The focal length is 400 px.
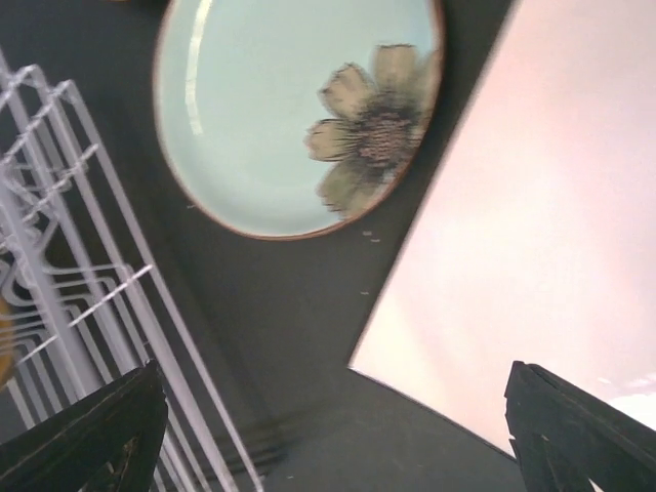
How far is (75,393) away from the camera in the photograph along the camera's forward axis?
41.6cm

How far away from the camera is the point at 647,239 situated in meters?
0.185

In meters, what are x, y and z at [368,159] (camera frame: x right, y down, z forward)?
(0.026, -0.052, 0.235)

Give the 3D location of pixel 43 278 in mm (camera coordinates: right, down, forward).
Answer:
(-162, 18, 230)

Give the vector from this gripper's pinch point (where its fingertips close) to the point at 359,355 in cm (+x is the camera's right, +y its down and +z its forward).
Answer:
(1.7, 2.8, 13.1)

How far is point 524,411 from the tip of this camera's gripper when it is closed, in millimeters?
41

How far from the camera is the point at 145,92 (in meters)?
0.317

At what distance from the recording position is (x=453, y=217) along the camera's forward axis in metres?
0.202

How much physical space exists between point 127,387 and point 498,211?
17.5 centimetres

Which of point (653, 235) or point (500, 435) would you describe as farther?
point (500, 435)

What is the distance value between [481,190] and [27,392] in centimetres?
53.0

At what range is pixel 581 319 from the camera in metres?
0.200

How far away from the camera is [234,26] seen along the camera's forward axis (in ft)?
0.867

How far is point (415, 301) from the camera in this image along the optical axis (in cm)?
21.7

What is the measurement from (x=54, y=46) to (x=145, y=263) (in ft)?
0.699

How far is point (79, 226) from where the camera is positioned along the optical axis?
1.222 feet

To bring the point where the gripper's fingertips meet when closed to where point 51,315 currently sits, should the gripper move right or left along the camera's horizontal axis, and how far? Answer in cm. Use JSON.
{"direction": "left", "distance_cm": 15.6}

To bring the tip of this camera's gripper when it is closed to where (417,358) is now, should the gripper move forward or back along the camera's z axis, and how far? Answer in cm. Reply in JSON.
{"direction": "forward", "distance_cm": 12.4}

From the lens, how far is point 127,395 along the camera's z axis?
7.8 centimetres

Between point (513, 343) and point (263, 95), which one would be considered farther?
point (263, 95)

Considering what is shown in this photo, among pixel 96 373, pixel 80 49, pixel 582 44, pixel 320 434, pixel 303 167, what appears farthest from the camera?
pixel 96 373

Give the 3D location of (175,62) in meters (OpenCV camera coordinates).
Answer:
(-0.104, -0.130, 0.278)

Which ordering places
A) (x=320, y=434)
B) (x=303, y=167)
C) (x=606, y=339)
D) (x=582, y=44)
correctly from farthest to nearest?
(x=320, y=434)
(x=303, y=167)
(x=606, y=339)
(x=582, y=44)

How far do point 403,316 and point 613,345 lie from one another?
103mm

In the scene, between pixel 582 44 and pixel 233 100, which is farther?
pixel 233 100

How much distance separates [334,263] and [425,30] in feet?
0.477

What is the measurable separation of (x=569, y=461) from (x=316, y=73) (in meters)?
0.233
